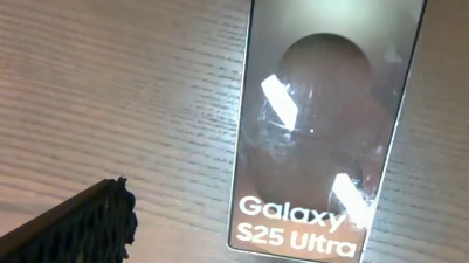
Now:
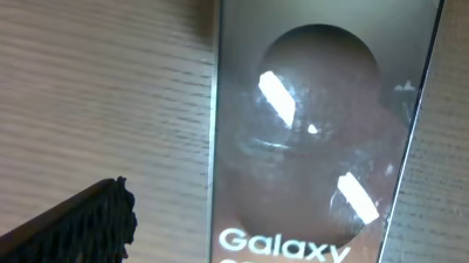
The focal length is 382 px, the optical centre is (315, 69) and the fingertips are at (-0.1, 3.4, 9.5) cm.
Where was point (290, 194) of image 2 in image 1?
[298, 169]
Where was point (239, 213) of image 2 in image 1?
[256, 183]
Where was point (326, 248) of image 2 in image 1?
[326, 215]
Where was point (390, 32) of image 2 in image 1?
[380, 40]
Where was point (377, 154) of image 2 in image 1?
[369, 138]
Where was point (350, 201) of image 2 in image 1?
[346, 177]
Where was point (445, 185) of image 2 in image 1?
[424, 166]
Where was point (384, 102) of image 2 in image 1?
[374, 96]
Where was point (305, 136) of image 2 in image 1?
[311, 121]
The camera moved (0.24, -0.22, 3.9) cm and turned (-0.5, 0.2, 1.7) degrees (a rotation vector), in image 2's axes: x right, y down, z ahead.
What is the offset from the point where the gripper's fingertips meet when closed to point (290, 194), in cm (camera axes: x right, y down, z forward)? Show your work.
In image 1: (298, 169)
Lens distortion: small
With the camera's turn undone = (298, 169) rotated by (0.5, -0.2, -1.7) degrees = (300, 166)
Parallax in y = 166 - 194 = -28 px
Pixels from centre = 166 - 69 = 97 px
Depth = (focal length * move down - pixels from centre * move ahead) / parallax = (382 * (-0.22) - 97 * 3.9) / (-28) = (-84.04 - 378.3) / (-28) = -462.34 / (-28) = 16.5 cm
Right of the camera = (x - centre x) * depth / focal length = (290 - 315) * 16.5 / 382 = -1.1 cm
Down from the camera = (y - centre y) * depth / focal length = (194 - 69) * 16.5 / 382 = 5.4 cm
Offset = (right, down, depth) - fingertips = (-1.1, 5.4, 16.5) - (-0.1, 3.4, 9.5) = (-1.0, 2.0, 7.0) cm
Is that point where the fingertips would close? no
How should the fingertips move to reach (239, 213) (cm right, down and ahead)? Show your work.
In image 1: (256, 183)
Lens distortion: small
With the camera's turn undone = (256, 183) rotated by (0.5, -0.2, -1.7) degrees = (258, 181)
Parallax in y = 181 - 213 = -32 px
Pixels from centre = 181 - 69 = 112 px
Depth = (focal length * move down - pixels from centre * move ahead) / parallax = (382 * (-0.22) - 112 * 3.9) / (-32) = (-84.04 - 436.8) / (-32) = -520.84 / (-32) = 16.3 cm
Right of the camera = (x - centre x) * depth / focal length = (239 - 315) * 16.3 / 382 = -3.2 cm
Down from the camera = (y - centre y) * depth / focal length = (213 - 69) * 16.3 / 382 = 6.1 cm
Offset = (right, down, depth) - fingertips = (-3.2, 6.1, 16.3) - (-0.1, 3.4, 9.5) = (-3.1, 2.7, 6.8) cm
Is that point where the fingertips would close? no
